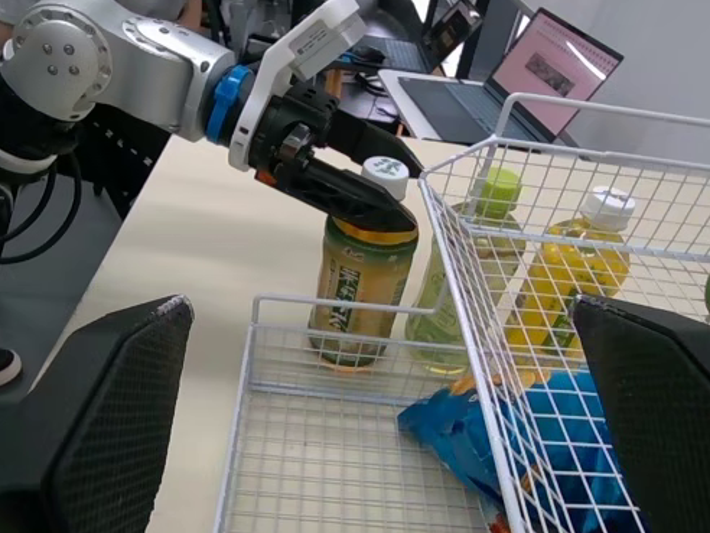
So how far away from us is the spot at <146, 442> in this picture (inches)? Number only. 3.0
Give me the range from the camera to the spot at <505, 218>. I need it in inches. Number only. 13.2
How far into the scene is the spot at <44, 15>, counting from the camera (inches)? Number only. 11.8
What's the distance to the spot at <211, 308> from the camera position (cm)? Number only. 43.1
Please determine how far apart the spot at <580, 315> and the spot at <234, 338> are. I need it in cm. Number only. 33.9
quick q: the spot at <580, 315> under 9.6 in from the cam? yep
